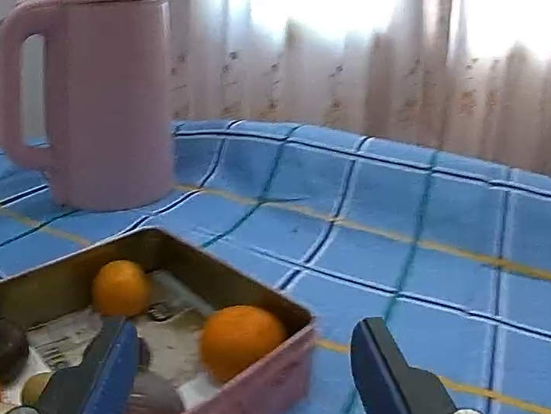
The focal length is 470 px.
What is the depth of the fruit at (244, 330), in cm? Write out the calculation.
True size ≈ 4.4 cm
Edge pixels: (201, 360), (269, 313)
Size in the image = √((269 − 201)² + (360 − 313)²) = 83 px
Distance = focal length × true size ÷ size in the image = 470 × 4.4 ÷ 83 = 24.9 cm
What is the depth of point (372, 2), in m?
1.279
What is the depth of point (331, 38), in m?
1.252
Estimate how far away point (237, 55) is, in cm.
112.3
